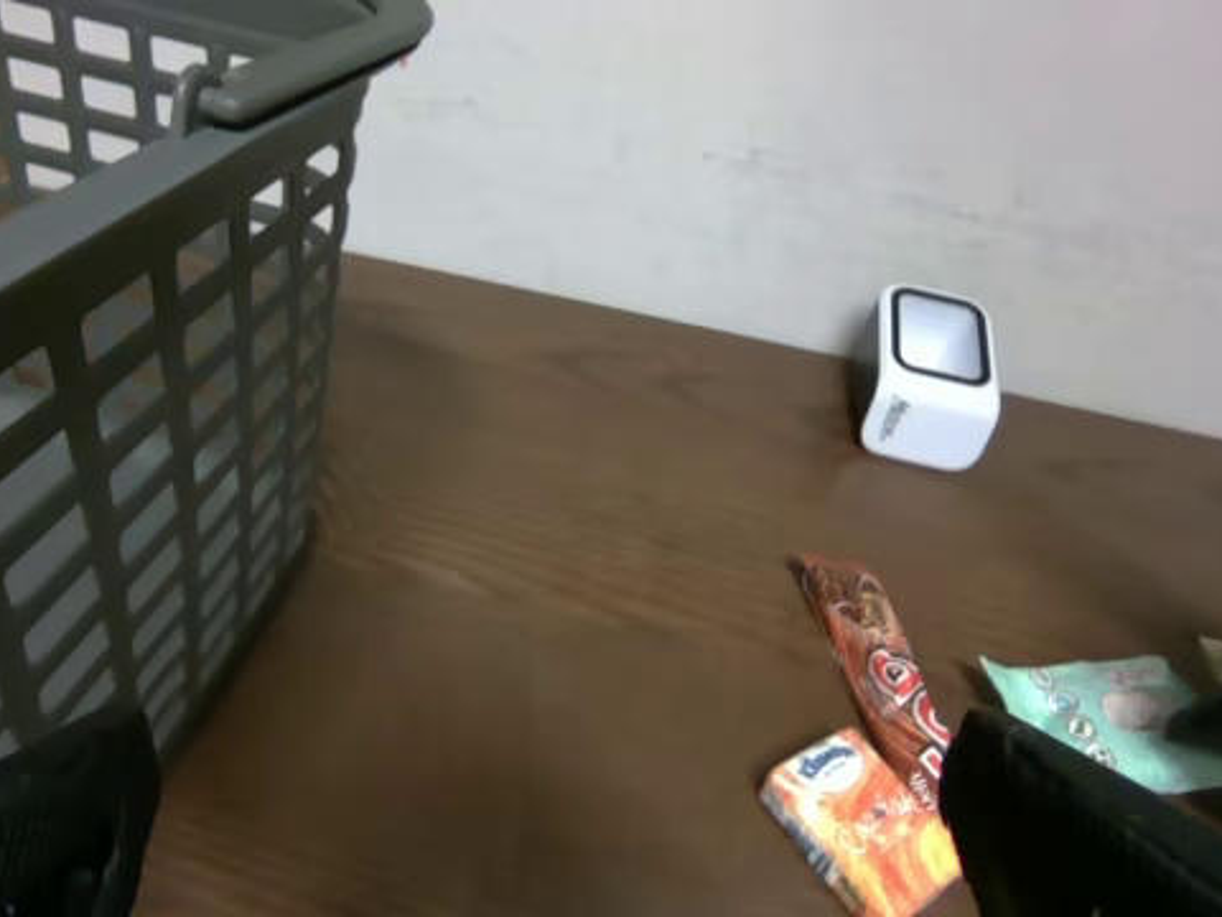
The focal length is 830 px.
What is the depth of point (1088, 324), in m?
0.643
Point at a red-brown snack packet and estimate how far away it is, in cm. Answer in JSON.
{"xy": [849, 599], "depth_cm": 45.5}
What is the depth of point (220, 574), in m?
0.304
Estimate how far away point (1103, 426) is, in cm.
67.4
